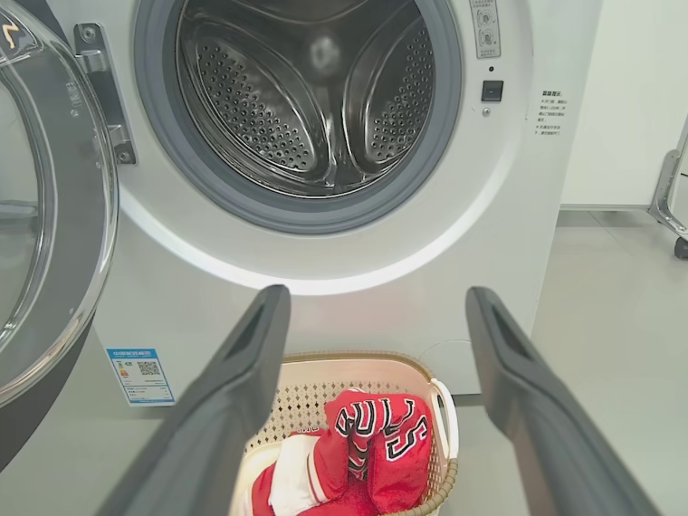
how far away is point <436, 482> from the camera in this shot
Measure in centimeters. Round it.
48 centimeters
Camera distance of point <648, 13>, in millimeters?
948 millimeters
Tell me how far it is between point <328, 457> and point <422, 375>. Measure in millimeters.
149 millimeters
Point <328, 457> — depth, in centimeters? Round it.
50 centimeters
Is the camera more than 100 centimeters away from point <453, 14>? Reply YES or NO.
NO
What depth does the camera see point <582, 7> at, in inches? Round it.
15 inches
